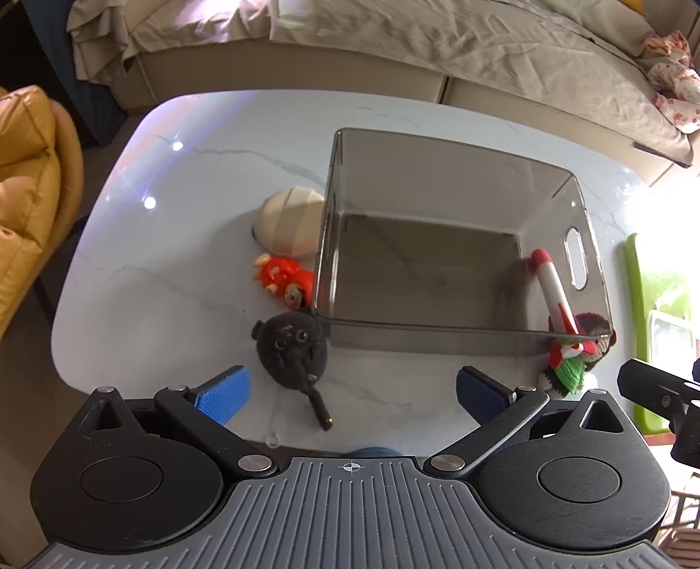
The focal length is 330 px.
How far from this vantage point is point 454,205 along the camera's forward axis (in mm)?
388

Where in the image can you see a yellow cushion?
[26, 184]

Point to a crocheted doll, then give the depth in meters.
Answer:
(573, 363), 0.313 meters

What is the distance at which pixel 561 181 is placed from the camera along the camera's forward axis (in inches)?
11.90

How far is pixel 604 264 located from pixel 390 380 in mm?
414

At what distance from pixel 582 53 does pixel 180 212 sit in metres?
1.21

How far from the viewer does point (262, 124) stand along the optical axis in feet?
1.63

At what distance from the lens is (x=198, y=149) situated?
477 millimetres

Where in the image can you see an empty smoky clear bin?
[438, 337]

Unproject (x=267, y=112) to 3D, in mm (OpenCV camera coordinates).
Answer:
(-147, -315, 509)

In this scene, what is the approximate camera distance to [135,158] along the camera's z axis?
1.556ft

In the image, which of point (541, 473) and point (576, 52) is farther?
point (576, 52)

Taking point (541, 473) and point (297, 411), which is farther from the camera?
point (297, 411)

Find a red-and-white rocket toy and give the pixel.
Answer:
[554,293]

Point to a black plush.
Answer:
[291,350]

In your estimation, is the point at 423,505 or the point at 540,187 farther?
the point at 540,187

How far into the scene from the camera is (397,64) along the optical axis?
0.78m

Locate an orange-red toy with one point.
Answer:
[285, 280]

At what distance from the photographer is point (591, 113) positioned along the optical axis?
2.368ft

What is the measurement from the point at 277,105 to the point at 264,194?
20.9 cm

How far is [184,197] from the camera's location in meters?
0.44

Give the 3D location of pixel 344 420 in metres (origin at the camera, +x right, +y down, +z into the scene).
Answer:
(-0.007, 0.144, 0.345)

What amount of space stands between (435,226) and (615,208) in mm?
417
